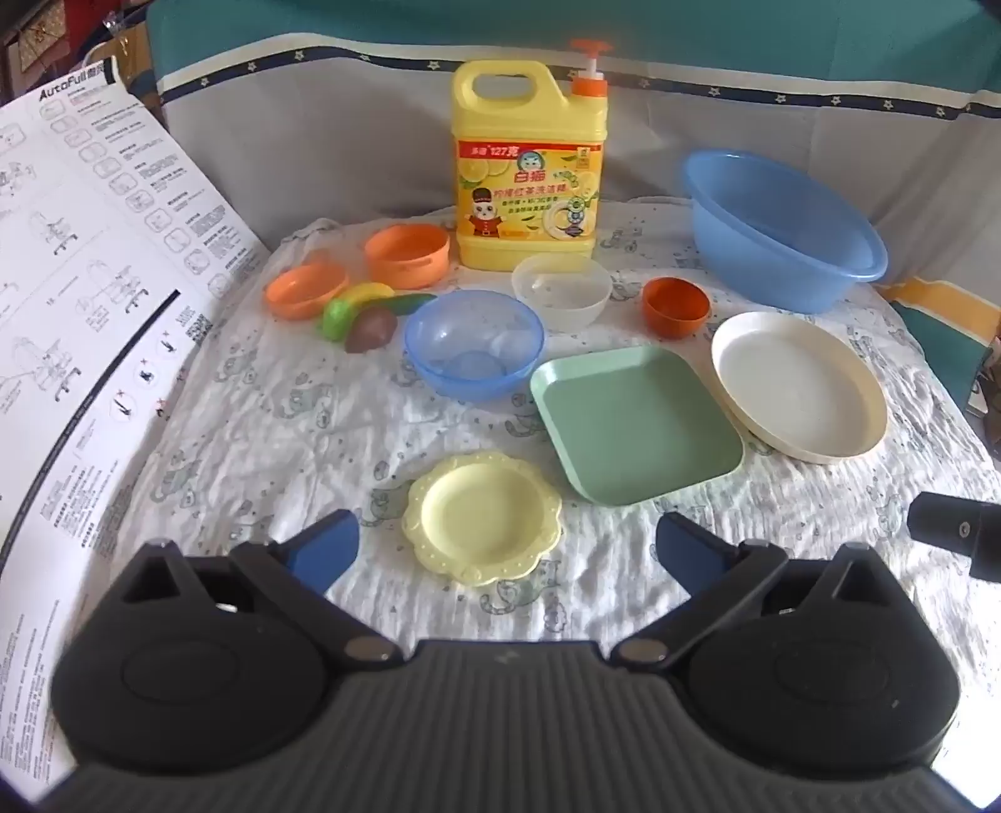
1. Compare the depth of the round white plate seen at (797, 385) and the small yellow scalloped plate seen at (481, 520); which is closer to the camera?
the small yellow scalloped plate
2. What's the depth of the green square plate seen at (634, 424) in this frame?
Maybe 34.2 cm.
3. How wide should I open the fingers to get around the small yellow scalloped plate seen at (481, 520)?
Somewhere near 9.9 cm.
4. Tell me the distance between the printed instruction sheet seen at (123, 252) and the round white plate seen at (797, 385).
Looks like 73.5 cm.
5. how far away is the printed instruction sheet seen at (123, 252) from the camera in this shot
Depth: 38.5 cm.
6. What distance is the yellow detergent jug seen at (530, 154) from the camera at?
It's about 39.5 cm away.
